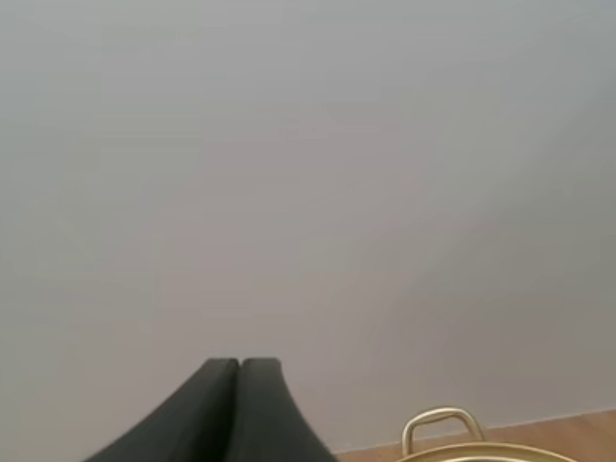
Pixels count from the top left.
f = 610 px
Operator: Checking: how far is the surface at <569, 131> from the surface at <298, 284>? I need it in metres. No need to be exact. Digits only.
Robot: 0.24
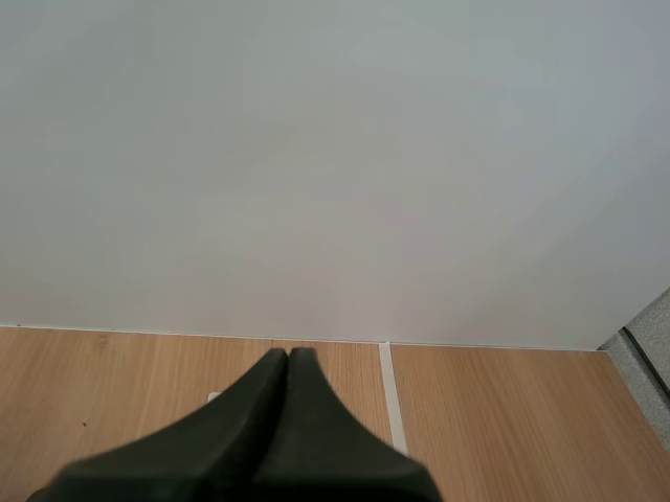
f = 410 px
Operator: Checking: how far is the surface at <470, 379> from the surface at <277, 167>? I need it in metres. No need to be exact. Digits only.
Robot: 0.30
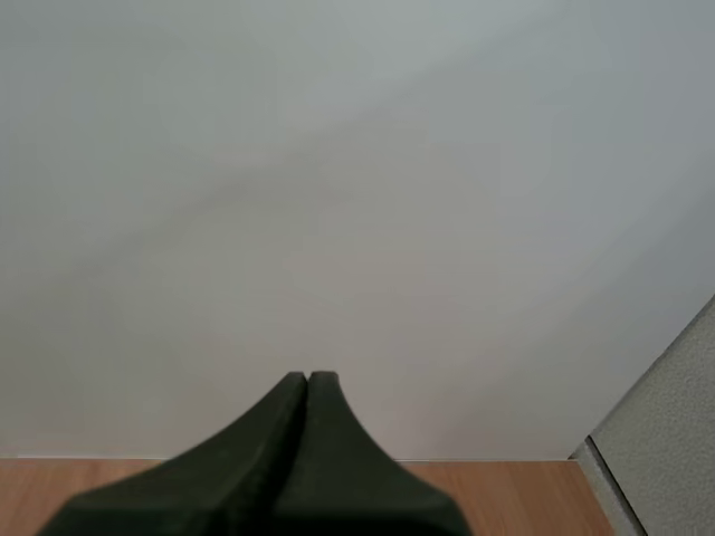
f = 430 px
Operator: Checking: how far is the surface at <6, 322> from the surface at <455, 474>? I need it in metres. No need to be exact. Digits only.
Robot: 0.45
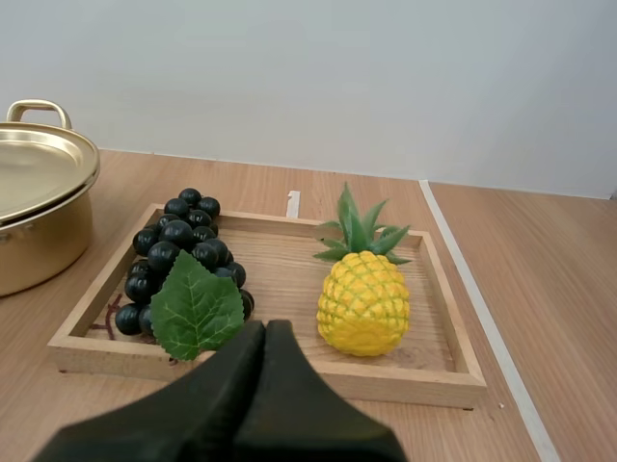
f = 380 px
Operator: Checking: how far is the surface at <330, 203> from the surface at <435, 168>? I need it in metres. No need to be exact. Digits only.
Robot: 0.16
